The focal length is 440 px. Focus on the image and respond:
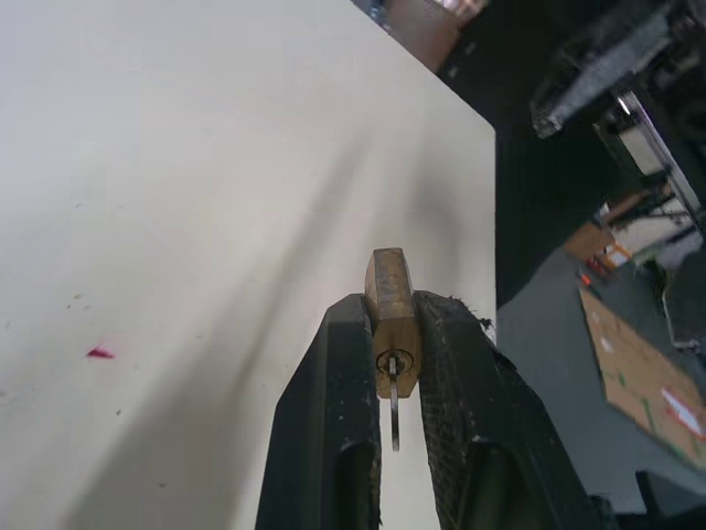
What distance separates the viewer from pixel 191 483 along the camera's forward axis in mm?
121

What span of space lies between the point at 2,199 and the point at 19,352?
52 mm

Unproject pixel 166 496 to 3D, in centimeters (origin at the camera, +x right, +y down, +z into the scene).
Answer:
(-5.0, 6.2, 11.5)

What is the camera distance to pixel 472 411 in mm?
61

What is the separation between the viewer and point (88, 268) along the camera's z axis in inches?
5.41

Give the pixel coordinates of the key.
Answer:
(394,412)

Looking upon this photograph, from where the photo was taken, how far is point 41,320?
0.396 ft

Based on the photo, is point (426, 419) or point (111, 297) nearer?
point (426, 419)

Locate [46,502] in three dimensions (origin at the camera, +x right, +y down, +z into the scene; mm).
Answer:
(-72, 56, 101)

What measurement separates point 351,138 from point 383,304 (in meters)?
0.23

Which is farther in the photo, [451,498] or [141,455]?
[141,455]

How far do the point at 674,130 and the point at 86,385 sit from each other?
184 millimetres

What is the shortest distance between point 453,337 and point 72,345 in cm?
10.9

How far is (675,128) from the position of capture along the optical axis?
0.13m

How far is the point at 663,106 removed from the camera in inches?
4.99

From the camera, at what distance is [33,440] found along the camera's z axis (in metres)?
0.11

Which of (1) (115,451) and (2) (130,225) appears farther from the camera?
(2) (130,225)

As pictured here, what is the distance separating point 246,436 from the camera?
139 millimetres
